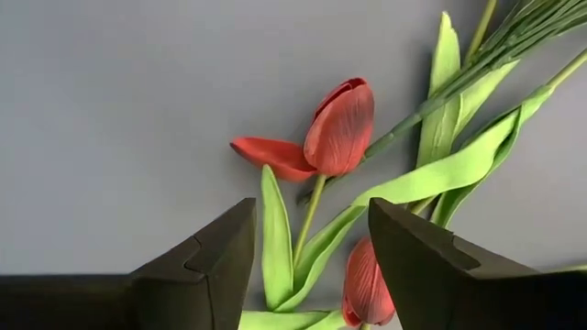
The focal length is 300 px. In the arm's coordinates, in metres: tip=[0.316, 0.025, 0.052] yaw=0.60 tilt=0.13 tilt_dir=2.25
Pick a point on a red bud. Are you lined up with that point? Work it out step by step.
Red bud: at (341, 127)
Where the gripper would land: (314, 179)
Error right in the image ~ 0.012 m
Error up in the image ~ 0.027 m
Image right, in the arm's axes = (cos(yaw), sin(yaw)) = (cos(0.60), sin(0.60)) = (0.825, 0.565)
Image up, in the arm's axes = (-sin(yaw), cos(yaw)) = (-0.565, 0.825)
Move = error right * image right + error up * image up = 0.012 * (0.825, 0.565) + 0.027 * (-0.565, 0.825) = (-0.005, 0.029) m
Goal = tip + move = (0.316, 0.025) + (-0.005, 0.029) = (0.311, 0.054) m
Distance to move = sqrt((-0.005)**2 + 0.029**2) = 0.029 m
Lined up (within 0.02 m)? 0.029 >= 0.02, so no
